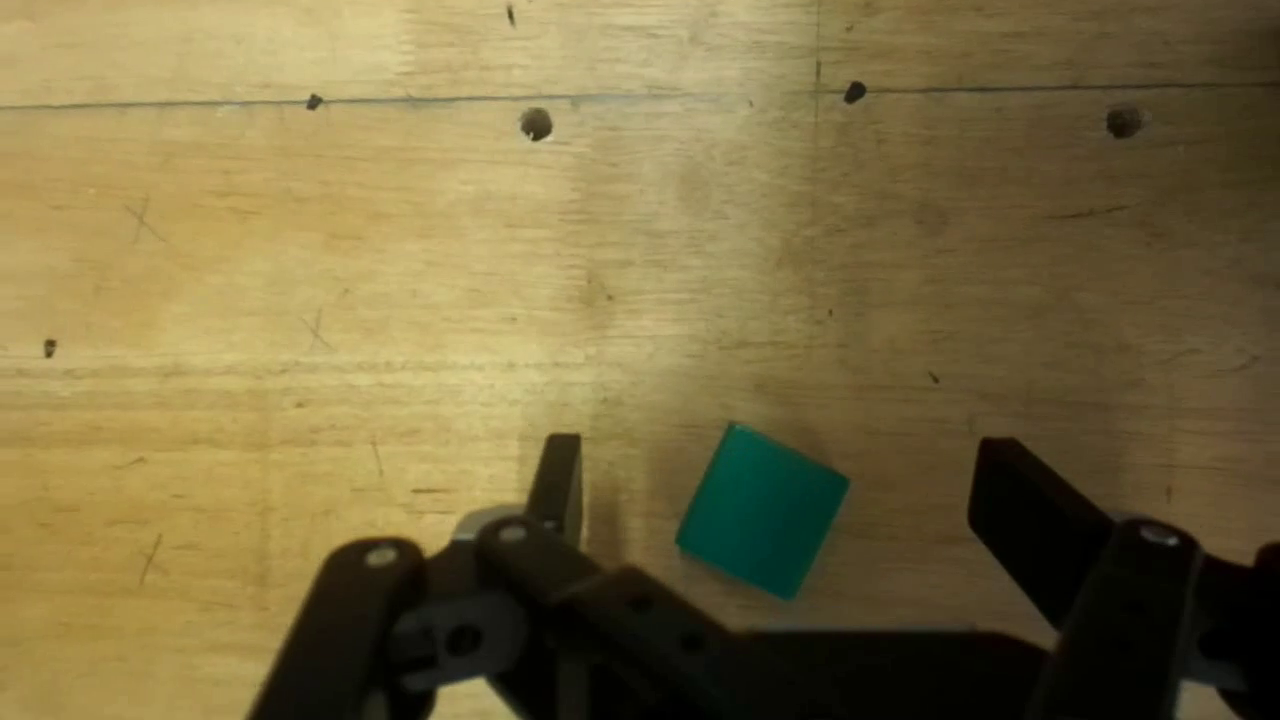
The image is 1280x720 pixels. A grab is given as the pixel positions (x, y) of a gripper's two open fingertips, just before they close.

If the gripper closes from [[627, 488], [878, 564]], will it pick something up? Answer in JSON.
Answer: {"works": true}

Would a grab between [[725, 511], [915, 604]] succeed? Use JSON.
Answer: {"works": false, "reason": "finger_hits_object"}

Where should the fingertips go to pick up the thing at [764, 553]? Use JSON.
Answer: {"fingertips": [[669, 457], [854, 547]]}

